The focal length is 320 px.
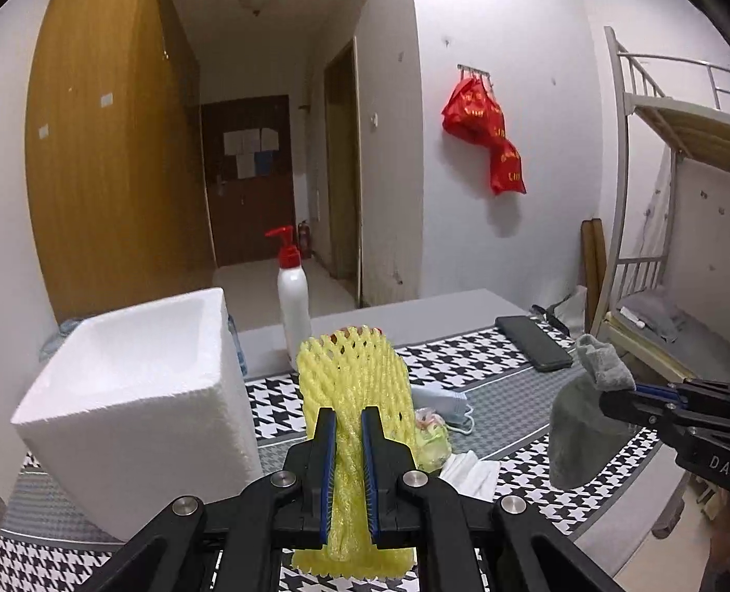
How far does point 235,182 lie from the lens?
3.384 meters

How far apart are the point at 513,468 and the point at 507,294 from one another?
1689mm

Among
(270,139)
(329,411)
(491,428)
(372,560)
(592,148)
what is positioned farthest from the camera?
(270,139)

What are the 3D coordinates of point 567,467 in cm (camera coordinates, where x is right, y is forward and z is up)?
(14.1, 16.3, -11.1)

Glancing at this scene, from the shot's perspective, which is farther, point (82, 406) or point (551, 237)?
point (551, 237)

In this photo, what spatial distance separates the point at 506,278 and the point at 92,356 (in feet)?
6.160

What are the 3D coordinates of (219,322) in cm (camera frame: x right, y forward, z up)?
(-11.2, 22.7, -1.8)

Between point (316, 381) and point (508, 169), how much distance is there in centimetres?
160.3

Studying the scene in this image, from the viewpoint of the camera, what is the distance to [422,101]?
1.232 m

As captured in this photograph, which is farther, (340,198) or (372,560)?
(340,198)

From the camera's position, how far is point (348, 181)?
2743 mm

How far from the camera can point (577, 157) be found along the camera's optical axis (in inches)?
64.74

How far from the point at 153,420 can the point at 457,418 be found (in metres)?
0.300

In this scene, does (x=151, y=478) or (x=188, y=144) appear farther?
(x=188, y=144)

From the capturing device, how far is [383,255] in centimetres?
193.3

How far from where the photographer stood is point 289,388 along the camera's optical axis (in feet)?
1.316

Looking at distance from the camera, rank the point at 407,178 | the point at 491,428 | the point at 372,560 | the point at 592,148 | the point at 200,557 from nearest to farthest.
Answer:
1. the point at 200,557
2. the point at 372,560
3. the point at 491,428
4. the point at 407,178
5. the point at 592,148

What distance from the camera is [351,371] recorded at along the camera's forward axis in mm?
141

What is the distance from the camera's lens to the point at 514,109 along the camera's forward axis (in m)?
1.378

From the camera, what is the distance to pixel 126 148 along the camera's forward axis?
0.952 meters

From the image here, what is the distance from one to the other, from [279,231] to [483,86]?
1423mm

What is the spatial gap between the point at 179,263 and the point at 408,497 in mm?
2146

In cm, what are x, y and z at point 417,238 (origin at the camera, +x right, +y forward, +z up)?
(25.2, 151.8, 28.2)
